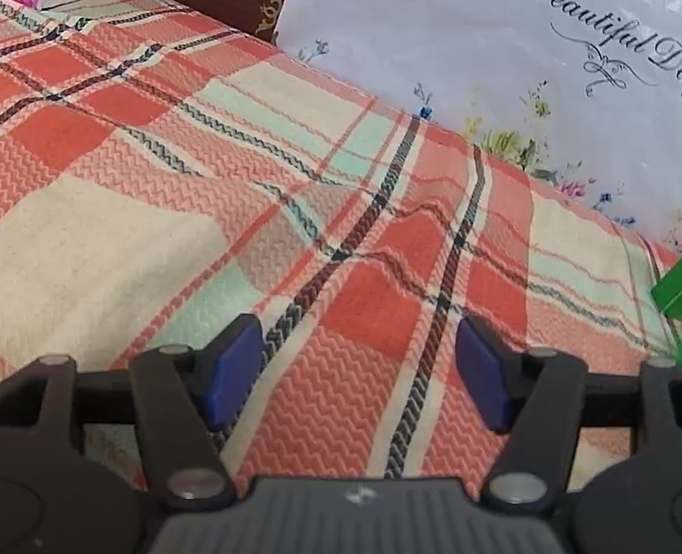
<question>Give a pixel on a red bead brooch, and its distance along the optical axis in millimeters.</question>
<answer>not in frame</answer>
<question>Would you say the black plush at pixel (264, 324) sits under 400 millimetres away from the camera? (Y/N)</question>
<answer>no black plush in view</answer>
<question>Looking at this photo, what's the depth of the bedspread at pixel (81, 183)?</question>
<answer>173 millimetres</answer>
